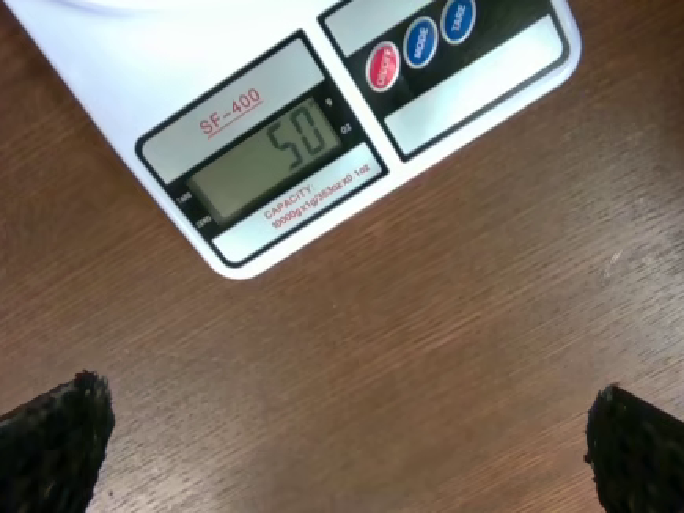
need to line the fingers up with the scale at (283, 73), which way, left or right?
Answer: Left
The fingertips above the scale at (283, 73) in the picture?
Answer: No
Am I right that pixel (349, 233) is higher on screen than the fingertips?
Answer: Yes
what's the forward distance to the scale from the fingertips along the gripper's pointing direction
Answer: 10.1 cm
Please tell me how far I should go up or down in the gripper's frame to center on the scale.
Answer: Up: 4.5 cm
